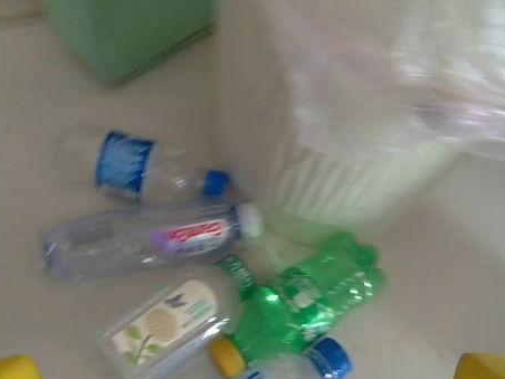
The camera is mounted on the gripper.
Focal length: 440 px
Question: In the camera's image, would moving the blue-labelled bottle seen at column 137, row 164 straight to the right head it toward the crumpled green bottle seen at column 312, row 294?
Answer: yes

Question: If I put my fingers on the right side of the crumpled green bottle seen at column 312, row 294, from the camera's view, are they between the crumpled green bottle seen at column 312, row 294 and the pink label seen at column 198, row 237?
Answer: no

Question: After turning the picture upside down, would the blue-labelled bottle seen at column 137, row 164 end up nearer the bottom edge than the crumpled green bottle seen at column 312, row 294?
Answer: yes

